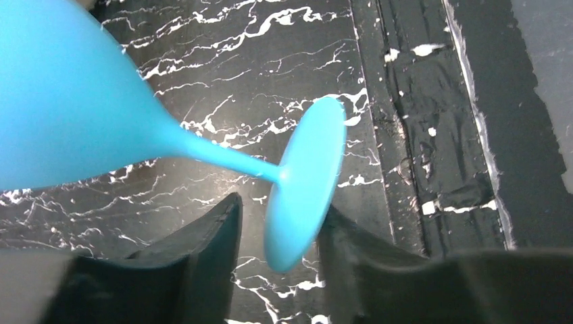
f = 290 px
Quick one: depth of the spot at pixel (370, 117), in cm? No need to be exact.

31

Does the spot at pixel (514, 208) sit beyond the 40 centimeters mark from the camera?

no

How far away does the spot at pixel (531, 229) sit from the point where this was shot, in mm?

244

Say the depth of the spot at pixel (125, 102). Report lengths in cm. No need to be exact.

10

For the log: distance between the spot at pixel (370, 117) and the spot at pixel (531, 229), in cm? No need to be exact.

17

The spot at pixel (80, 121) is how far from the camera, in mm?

89

